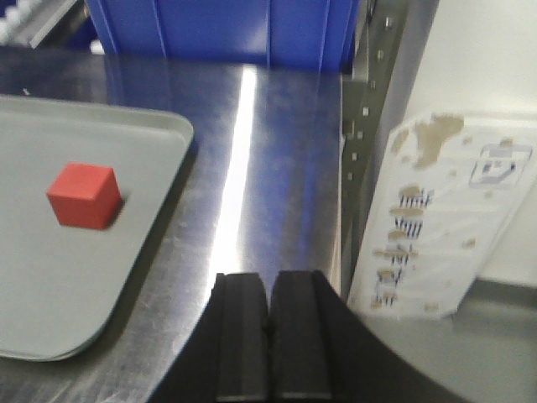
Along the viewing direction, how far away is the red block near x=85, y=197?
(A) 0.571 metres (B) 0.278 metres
B
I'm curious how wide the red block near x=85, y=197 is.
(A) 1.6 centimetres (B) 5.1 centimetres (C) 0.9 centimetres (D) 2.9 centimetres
B
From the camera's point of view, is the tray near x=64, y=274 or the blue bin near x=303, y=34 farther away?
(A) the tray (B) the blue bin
B
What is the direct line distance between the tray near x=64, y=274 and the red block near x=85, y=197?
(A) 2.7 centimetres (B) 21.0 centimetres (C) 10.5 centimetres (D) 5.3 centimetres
D
